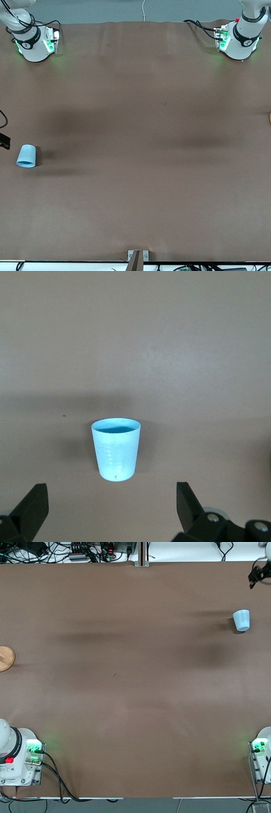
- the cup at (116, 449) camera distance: 30 cm
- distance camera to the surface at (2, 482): 37 cm
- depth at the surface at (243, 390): 35 cm
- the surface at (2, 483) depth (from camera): 37 cm
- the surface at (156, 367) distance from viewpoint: 35 cm
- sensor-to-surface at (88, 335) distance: 34 cm
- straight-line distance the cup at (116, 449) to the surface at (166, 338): 19 cm
